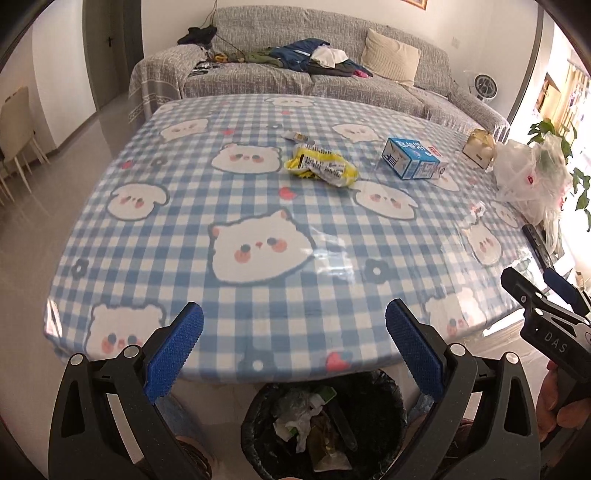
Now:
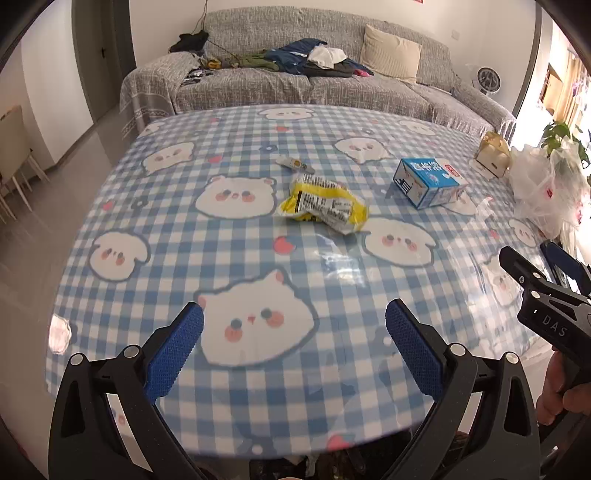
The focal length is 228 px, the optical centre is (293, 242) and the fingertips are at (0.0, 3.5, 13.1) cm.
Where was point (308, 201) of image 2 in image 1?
[309, 162]
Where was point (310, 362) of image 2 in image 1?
[310, 282]
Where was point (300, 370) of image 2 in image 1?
[300, 288]
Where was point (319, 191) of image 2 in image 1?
[318, 155]
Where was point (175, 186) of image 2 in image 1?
[192, 150]
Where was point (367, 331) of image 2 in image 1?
[358, 261]
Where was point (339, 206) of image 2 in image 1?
[334, 166]
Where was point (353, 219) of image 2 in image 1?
[346, 175]
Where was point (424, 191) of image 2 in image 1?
[407, 162]
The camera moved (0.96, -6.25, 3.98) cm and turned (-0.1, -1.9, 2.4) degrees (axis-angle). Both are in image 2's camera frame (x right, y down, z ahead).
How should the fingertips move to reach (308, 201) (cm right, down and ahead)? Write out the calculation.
In image 1: (309, 162)
Lens distortion: too large to triangulate
Estimated depth ≈ 24.8 cm
Right of the camera = (x - centre x) × depth / focal length = (308 - 293) × 24.8 / 228 = 1.6 cm
Down from the camera = (y - centre y) × depth / focal length = (201 - 242) × 24.8 / 228 = -4.5 cm
Offset = (right, down, depth) - fingertips = (1.6, -4.5, 24.8) - (0.0, 3.5, 13.1) = (1.6, -8.0, 11.7) cm
If I closed now, would that point be between the fingertips? no
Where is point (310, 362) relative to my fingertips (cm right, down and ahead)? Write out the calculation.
In image 1: (310, 282)
Lens distortion: too large to triangulate
Estimated depth ≈ 16.6 cm
Right of the camera ≈ 1.4 cm
Down from the camera ≈ 9.7 cm
Offset = (right, down, depth) - fingertips = (1.4, 9.7, 16.6) - (0.0, 3.5, 13.1) = (1.4, 6.2, 3.5) cm
If I closed now, would that point be between the fingertips? no
